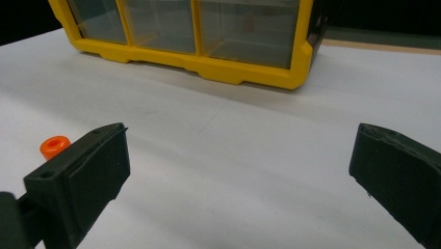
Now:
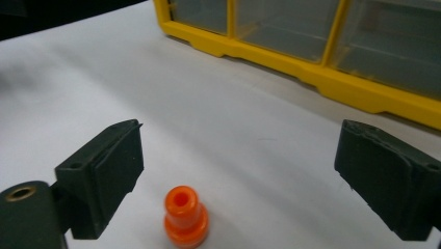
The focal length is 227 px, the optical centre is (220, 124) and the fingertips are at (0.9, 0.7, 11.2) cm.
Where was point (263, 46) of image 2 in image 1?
[156, 48]
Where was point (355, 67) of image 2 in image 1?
[224, 54]
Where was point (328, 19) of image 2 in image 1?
[190, 20]
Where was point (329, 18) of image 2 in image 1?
[191, 19]
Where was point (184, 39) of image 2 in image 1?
[95, 53]
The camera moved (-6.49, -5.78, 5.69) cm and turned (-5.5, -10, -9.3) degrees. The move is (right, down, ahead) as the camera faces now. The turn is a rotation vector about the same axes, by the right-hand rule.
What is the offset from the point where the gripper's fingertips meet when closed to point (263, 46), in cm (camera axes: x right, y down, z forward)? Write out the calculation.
In image 1: (156, 48)
Lens distortion: small
Without the rotation = (156, 48) rotated by (5.5, 10, 9.3) degrees = (210, 19)
Parallax in x = 210 - 263 = -53 px
Pixels from centre = 210 - 220 = -10 px
Depth = (focal length · move right - pixels from centre · move ahead) / parallax = (227 · (-6.49) - (-10) · 5.69) / (-53) = (-1473.23 - (-56.9)) / (-53) = -1416.33 / (-53) = 26.7 cm
Right of the camera = (x - centre x) · depth / focal length = (263 - 220) · 26.7 / 227 = 5.1 cm
Down from the camera = (y - centre y) · depth / focal length = (46 - 124) · 26.7 / 227 = -9.2 cm
From the fingertips = (right, down, depth) - fingertips = (5.1, -9.2, 26.7) - (0.9, 0.7, 11.2) = (4.2, -9.9, 15.5) cm
Between the fingers? no
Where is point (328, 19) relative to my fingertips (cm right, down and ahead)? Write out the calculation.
In image 1: (190, 20)
Lens distortion: small
Without the rotation = (190, 20) rotated by (5.5, 10, 9.3) degrees = (249, -8)
Parallax in x = 249 - 328 = -79 px
Pixels from centre = 249 - 220 = 29 px
Depth = (focal length · move right - pixels from centre · move ahead) / parallax = (227 · (-6.49) - 29 · 5.69) / (-79) = (-1473.23 - 165.01) / (-79) = -1638.24 / (-79) = 20.7 cm
Right of the camera ≈ 10.0 cm
Down from the camera ≈ -9.8 cm
From the fingertips = (right, down, depth) - fingertips = (10.0, -9.8, 20.7) - (0.9, 0.7, 11.2) = (9.1, -10.5, 9.5) cm
Between the fingers? no
